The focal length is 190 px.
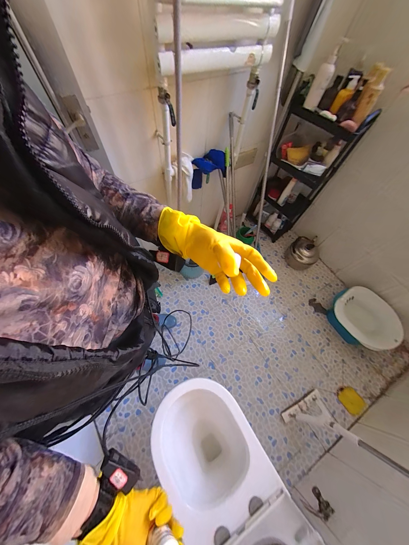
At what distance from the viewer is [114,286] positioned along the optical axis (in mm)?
269

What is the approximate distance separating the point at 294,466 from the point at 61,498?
1143 mm

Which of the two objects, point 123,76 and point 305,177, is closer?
point 123,76

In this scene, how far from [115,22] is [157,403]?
1.509 meters

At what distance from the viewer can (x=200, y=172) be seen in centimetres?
91.8

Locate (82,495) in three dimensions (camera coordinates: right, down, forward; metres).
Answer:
(-0.193, 0.354, 0.295)

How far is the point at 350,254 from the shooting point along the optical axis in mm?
1258

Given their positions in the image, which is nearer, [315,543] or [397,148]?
[315,543]

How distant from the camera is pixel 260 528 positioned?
54.5 cm

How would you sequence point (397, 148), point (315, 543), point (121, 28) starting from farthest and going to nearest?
1. point (397, 148)
2. point (121, 28)
3. point (315, 543)

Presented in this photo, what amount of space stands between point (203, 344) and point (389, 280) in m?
1.200

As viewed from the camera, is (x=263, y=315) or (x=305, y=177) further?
(x=263, y=315)

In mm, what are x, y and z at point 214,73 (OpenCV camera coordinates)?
(34, -689, 644)

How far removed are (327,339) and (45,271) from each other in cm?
148.4

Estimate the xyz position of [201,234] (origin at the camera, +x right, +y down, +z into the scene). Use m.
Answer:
(-0.005, -0.060, 0.294)

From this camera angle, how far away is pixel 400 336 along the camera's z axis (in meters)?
1.070

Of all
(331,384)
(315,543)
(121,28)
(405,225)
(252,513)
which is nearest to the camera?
(315,543)

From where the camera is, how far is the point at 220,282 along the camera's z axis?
1.058 feet

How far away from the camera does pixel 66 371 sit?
141 mm

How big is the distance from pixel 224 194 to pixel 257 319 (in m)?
0.837

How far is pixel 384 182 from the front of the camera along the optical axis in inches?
38.73

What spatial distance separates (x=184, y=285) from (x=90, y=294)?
3.608 feet

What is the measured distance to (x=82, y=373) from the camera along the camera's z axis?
0.497ft
